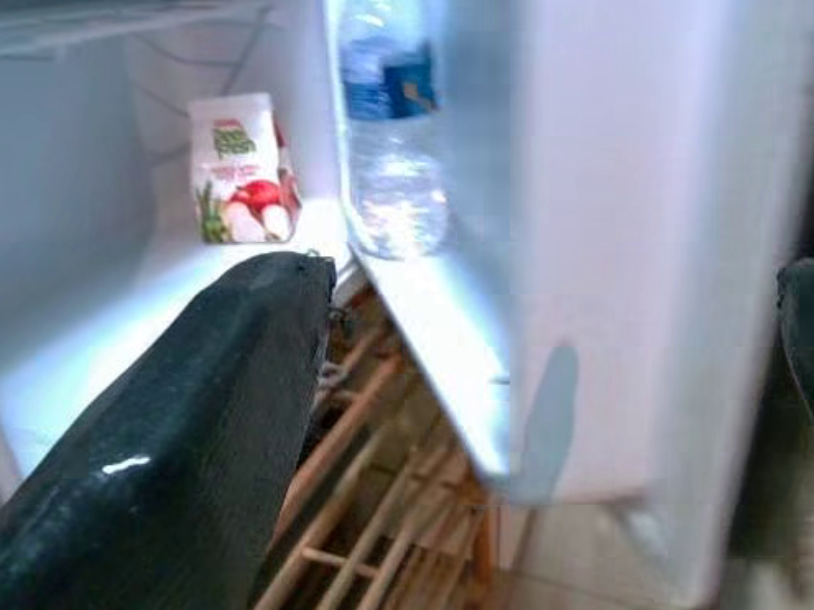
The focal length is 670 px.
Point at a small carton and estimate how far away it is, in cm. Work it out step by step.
Pixel: (239, 166)
Edge pixels: (236, 96), (251, 242)
Apparent size = √((251 − 236)² + (242 − 96)²) = 147 px
True size ≈ 11.9 cm
Depth = focal length × true size / apparent size = 670 × 11.9 / 147 = 54.2 cm
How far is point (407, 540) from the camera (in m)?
0.58
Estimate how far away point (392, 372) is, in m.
0.48
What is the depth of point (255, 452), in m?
0.07
